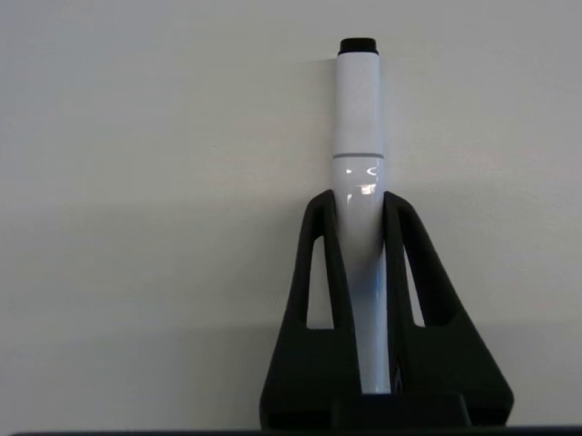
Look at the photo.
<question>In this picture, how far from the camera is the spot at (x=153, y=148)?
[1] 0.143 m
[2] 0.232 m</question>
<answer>1</answer>
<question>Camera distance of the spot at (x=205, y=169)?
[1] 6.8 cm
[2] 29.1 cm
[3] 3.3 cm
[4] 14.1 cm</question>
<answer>4</answer>
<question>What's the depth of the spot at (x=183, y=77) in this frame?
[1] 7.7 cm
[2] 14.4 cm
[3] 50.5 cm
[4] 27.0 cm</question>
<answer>2</answer>
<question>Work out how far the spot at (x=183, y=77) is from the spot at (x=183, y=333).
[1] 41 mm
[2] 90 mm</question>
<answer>2</answer>
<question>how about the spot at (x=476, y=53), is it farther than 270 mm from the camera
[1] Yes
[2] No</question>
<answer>2</answer>
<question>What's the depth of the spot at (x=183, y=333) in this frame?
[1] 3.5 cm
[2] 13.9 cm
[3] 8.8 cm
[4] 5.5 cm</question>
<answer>2</answer>
